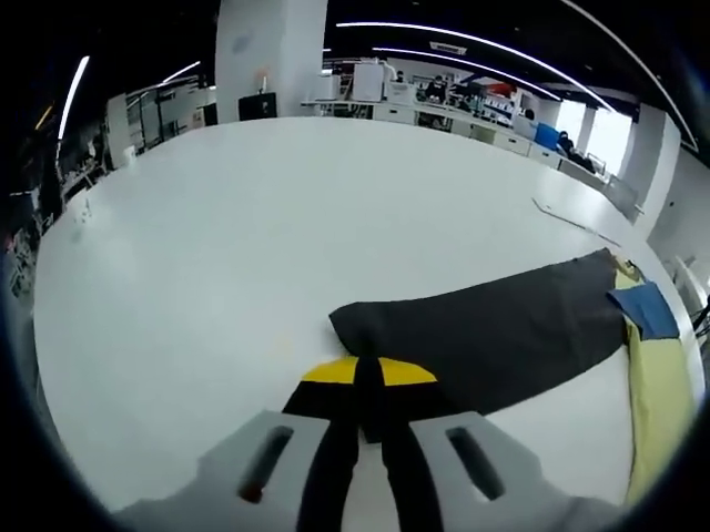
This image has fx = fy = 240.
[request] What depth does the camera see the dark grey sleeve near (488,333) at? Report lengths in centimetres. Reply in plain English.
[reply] In camera coordinates, the dark grey sleeve near (488,333) has a depth of 15.5 centimetres.
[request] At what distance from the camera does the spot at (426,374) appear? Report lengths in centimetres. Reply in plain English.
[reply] From the lens, the spot at (426,374) is about 9.5 centimetres away.
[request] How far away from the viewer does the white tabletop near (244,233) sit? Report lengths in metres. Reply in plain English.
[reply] The estimated depth of the white tabletop near (244,233) from the camera is 0.249 metres.
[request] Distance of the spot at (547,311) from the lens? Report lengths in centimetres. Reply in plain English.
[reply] Seen from the camera, the spot at (547,311) lies at a depth of 16.7 centimetres.
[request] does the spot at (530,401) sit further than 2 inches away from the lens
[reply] Yes
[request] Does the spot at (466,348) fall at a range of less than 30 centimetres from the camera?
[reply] Yes
